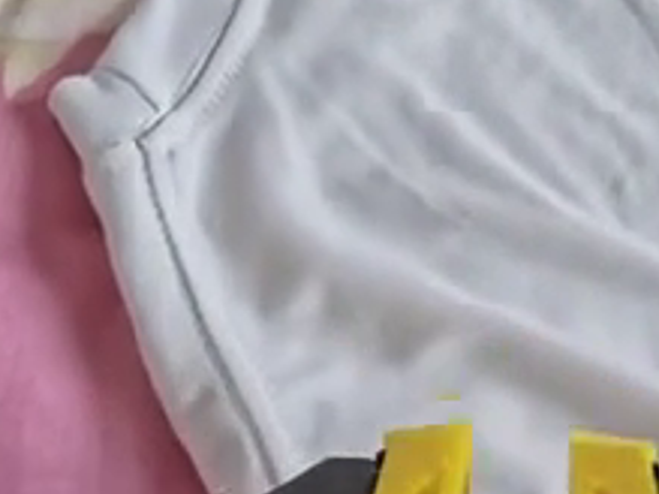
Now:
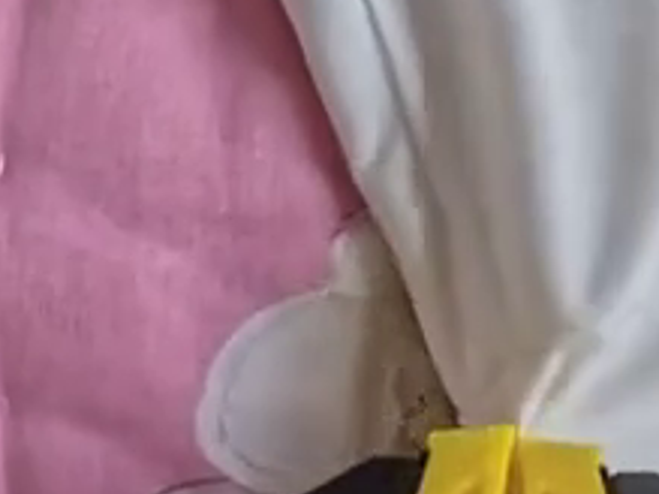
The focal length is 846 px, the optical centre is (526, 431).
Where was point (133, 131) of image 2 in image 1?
[14, 428]
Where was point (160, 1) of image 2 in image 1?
[50, 295]
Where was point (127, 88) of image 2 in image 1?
[11, 385]
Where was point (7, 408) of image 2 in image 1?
out of view
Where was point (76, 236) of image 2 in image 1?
out of view
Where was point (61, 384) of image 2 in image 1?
out of view
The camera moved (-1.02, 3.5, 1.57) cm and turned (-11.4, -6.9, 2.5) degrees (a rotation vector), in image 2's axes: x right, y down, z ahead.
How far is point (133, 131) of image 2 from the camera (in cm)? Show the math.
Same point in image 1: (14, 428)
Lens distortion: too large to triangulate
Depth ≈ 17.1 cm
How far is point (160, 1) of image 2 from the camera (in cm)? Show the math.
Same point in image 1: (50, 295)
Lens distortion: too large to triangulate
Depth ≈ 17.3 cm
